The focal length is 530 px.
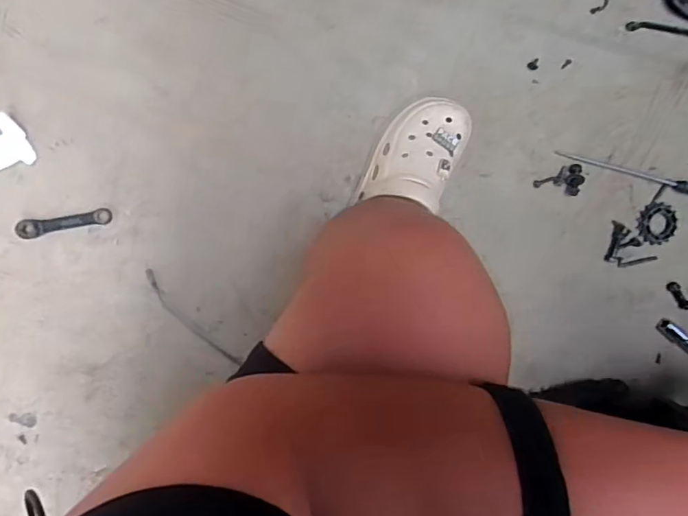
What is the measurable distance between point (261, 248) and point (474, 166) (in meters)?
0.341

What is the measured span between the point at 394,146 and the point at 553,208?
26.8cm

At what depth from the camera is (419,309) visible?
27.0cm

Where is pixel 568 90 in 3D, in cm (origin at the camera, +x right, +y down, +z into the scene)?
(33.0, -24.4, 78.1)

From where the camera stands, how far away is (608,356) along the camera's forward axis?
2.811ft

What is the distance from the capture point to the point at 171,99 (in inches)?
29.99

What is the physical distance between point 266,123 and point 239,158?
0.065 meters

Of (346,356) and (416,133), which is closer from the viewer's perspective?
(346,356)

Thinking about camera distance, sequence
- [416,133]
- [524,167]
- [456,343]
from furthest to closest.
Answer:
[524,167] → [416,133] → [456,343]

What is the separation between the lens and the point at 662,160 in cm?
80.6

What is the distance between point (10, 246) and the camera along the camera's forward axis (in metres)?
0.759

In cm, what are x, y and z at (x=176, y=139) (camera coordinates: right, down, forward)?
(-24.2, -17.1, 77.2)

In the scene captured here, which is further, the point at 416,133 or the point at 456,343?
the point at 416,133

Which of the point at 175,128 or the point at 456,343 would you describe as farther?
the point at 175,128

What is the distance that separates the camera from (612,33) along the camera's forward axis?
786mm

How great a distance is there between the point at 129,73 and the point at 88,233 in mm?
233

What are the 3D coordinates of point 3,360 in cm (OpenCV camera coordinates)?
(-49.7, 15.0, 78.1)

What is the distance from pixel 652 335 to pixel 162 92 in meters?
0.838

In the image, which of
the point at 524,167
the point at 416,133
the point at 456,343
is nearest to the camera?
the point at 456,343

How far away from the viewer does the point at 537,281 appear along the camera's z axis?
82.6cm

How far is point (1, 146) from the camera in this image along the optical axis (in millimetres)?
743

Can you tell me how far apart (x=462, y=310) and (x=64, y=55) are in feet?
2.379

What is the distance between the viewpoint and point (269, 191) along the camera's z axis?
78.4cm
